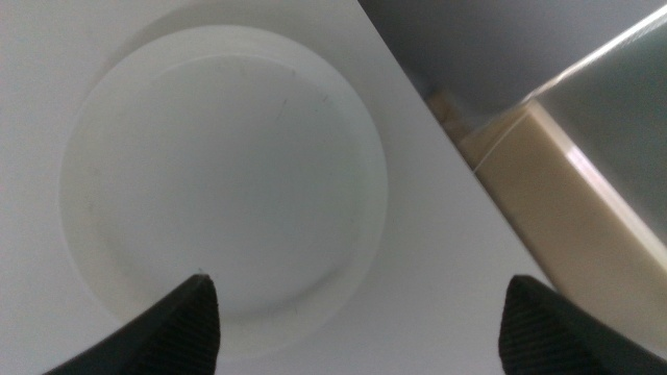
(1) How far apart are the white bowl at 225,182 and the point at 264,86 in real space, point to point? Answer in millimeters.
Solution: Roughly 61 millimetres
(2) What's the distance to the white bowl at 225,182 from the camera position? Answer in millimeters.
Solution: Roughly 275 millimetres
(3) At what distance from the camera does the point at 96,24 appear? Answer in millimeters.
Solution: Roughly 282 millimetres
(4) Estimate depth: the point at 266,226. Answer in millimeters.
Solution: Roughly 274 millimetres
